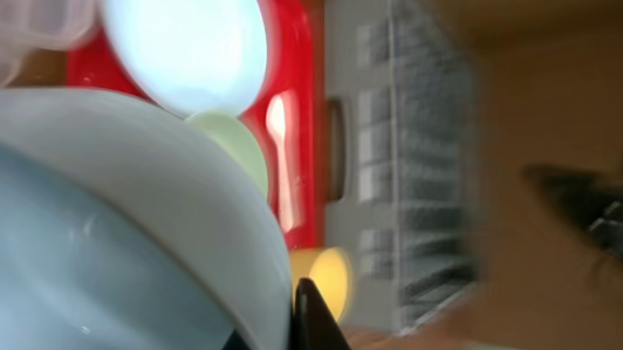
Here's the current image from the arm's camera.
[request] How far is the spot at x=383, y=185 away from the spot at x=25, y=253?
(A) 26 in
(B) 7 in
(C) 11 in
(D) 17 in
[reply] D
[request] What depth would a depth sensor at the camera report for the spot at x=375, y=68?
(A) 20 in
(B) 11 in
(C) 6 in
(D) 3 in
[reply] A
[request] Judge whether the spot at x=384, y=87 lies more than 50 in away from the camera.
(A) Yes
(B) No
[reply] B
[request] From where the camera stands, is the spot at x=550, y=69 or the spot at x=383, y=185 closer?
(A) the spot at x=550, y=69
(B) the spot at x=383, y=185
[reply] B
[request] The spot at x=25, y=253 is how far from the camera?
(A) 9 in
(B) 4 in
[reply] B
[request] does the spot at x=57, y=53 sit further than 19 in away from the lens
(A) Yes
(B) No
[reply] B
[request] What distance is the spot at x=542, y=79 from the camera at?
(A) 30 in
(B) 58 in
[reply] A
